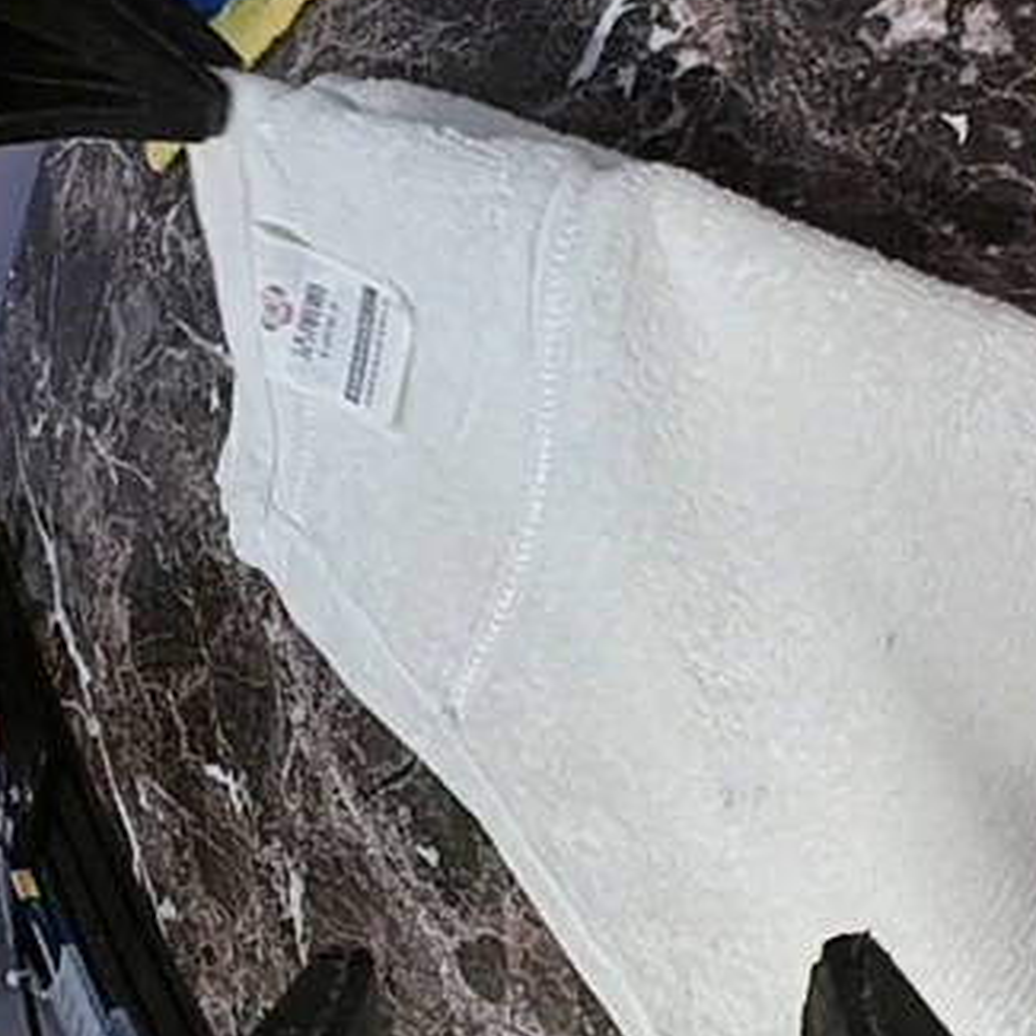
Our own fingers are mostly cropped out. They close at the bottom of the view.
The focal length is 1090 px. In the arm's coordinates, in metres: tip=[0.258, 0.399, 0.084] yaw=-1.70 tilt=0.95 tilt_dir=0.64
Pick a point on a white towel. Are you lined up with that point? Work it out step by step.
White towel: pixel (808, 594)
Where the gripper would land if it went straight down: (906, 876)
Error right in the image ≈ -0.015 m
Error up in the image ≈ 0.039 m
Image right, in the arm's axes = (cos(yaw), sin(yaw)) = (cos(-1.70), sin(-1.70)) = (-0.129, -0.992)
Image up, in the arm's axes = (-sin(yaw), cos(yaw)) = (0.992, -0.129)
Move = error right * image right + error up * image up = -0.015 * (-0.129, -0.992) + 0.039 * (0.992, -0.129) = (0.041, 0.010) m
Target = tip + move = (0.258, 0.399) + (0.041, 0.010) = (0.299, 0.409) m
Distance to move = sqrt(0.041^2 + 0.010^2) = 0.042 m
Lined up (within 0.02 m)? 0.042 >= 0.02, so no
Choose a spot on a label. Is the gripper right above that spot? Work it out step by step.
Label: pixel (336, 323)
Where the gripper would land if it went straight down: (906, 876)
Error right in the image ≈ -0.118 m
Error up in the image ≈ 0.098 m
Image right, in the arm's axes = (cos(yaw), sin(yaw)) = (cos(-1.70), sin(-1.70)) = (-0.129, -0.992)
Image up, in the arm's axes = (-sin(yaw), cos(yaw)) = (0.992, -0.129)
Move = error right * image right + error up * image up = -0.118 * (-0.129, -0.992) + 0.098 * (0.992, -0.129) = (0.112, 0.104) m
Target = tip + move = (0.258, 0.399) + (0.112, 0.104) = (0.370, 0.503) m
Distance to move = sqrt(0.112^2 + 0.104^2) = 0.153 m
Lined up (within 0.02 m)? 0.153 >= 0.02, so no
